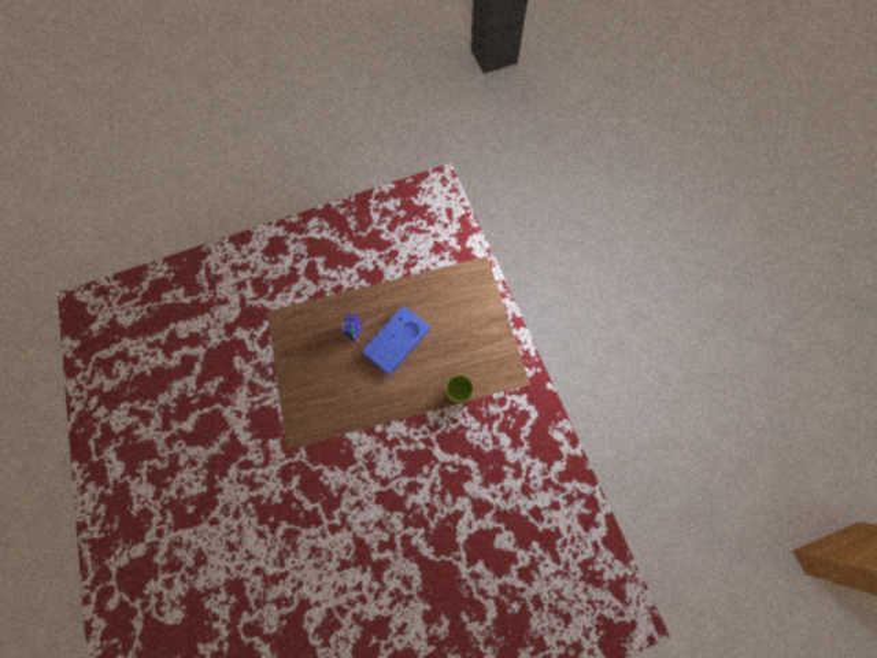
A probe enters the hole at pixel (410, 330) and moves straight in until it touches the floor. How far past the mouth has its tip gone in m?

Approx. 0.010 m.

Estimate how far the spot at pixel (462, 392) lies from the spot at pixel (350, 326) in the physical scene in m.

Approx. 0.298 m.

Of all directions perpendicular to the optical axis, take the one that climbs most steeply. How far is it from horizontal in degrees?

Approx. 18 deg.

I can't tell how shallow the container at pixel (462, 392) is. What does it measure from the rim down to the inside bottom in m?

Approx. 0.042 m.

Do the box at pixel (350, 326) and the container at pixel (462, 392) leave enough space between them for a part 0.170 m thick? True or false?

True.

